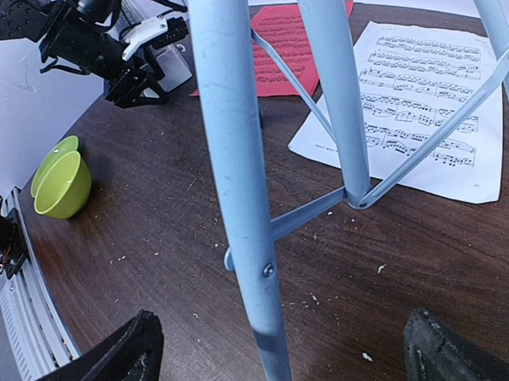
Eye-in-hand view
**In the approach direction, what's the distance between the fingertips and the white sheet @ (427, 109) in centimetres? Digits only.**
22

**Tell me the sideways offset of the white sheet @ (427, 109) relative to the end effector. Answer in centimetres.**
right 16

**How far above or below the gripper's pointing line is the white sheet @ (427, 109) in the wrist camera image in centimetres?**
up 4

